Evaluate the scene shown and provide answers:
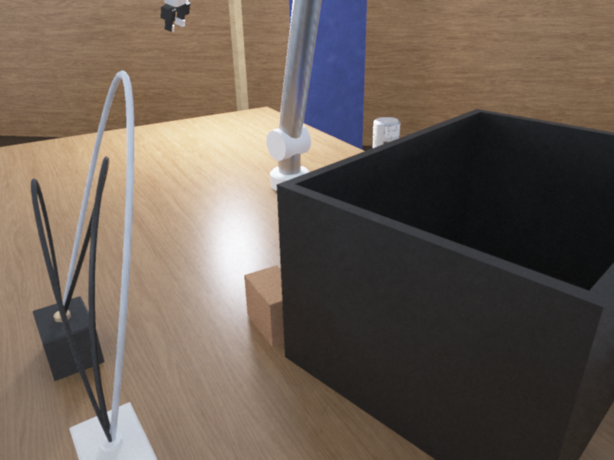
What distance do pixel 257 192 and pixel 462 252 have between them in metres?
0.718

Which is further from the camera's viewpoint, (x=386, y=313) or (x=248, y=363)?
(x=248, y=363)

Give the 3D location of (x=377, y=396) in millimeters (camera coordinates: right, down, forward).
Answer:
(69, 165, 505)

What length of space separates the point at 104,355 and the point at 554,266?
0.622 m

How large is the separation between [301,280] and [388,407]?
0.152 meters

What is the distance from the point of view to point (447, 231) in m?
0.785

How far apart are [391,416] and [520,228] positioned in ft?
1.291

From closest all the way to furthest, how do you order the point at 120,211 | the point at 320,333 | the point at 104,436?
the point at 104,436, the point at 320,333, the point at 120,211

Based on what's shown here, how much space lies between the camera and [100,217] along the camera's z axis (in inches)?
37.97

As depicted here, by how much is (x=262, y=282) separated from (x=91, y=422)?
0.248 metres

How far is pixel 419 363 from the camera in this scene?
44.7 centimetres

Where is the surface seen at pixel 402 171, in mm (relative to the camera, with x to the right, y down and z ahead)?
(119, -73, 639)

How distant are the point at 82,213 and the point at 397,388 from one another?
383 mm

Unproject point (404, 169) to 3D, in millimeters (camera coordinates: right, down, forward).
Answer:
(123, -76, 642)

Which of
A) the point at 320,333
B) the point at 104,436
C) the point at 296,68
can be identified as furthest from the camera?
the point at 296,68

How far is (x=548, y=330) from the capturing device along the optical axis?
1.139 feet

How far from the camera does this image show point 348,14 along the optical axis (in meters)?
2.182

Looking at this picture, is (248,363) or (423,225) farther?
(423,225)

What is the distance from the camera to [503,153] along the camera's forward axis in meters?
0.737

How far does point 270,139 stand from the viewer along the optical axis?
1025 mm

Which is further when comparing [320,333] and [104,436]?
[320,333]

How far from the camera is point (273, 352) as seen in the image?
2.020 ft

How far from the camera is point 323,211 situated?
469mm
